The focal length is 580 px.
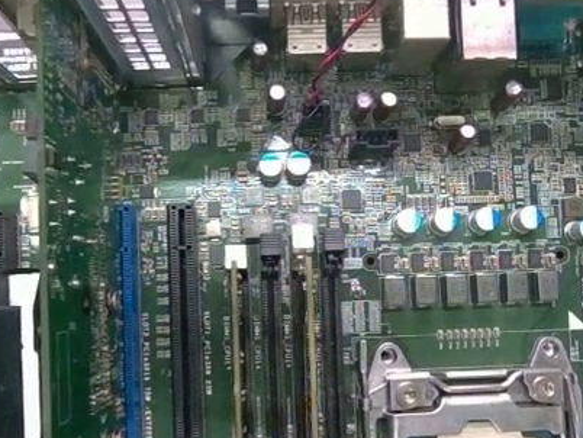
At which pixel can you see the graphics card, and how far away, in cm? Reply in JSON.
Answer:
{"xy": [12, 398], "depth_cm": 12.1}

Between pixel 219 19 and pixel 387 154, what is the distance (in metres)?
0.071

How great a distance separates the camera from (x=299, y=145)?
0.665 ft

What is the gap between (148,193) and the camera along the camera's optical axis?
19.8 cm

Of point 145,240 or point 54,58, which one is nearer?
point 54,58

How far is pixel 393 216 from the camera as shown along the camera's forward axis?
200 millimetres

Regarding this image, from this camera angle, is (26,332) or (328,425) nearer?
(26,332)

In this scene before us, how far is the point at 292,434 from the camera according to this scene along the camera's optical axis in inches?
7.35

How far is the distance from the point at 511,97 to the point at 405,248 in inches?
2.43

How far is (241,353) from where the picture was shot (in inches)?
7.36

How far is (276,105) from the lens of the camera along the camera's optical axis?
196 millimetres

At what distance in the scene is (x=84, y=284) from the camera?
0.146 meters

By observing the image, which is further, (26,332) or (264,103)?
(264,103)

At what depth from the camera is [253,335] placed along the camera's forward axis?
19.1cm

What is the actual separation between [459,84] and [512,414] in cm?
11.2

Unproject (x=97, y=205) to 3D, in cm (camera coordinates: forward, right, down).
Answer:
(16.1, -5.4, -0.4)

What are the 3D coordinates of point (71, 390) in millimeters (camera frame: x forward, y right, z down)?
(133, -53, 41)

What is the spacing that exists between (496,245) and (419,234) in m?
0.027
